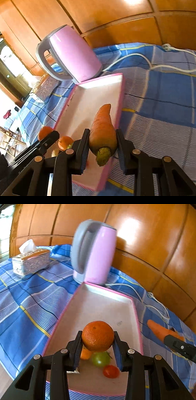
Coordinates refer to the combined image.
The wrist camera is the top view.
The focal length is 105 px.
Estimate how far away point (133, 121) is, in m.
0.217
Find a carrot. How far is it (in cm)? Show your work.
Location: (103, 129)
Opposite edges: (89, 137), (116, 133)
Apparent size = √((116 - 89)² + (137 - 133)²) = 27 px
Real size ≈ 2.8 cm
Depth = focal length × real size / apparent size = 105 × 2.8 / 27 = 10.9 cm
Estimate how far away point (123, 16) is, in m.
0.303
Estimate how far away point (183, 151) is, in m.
0.130
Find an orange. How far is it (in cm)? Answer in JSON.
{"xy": [44, 132], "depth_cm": 17.3}
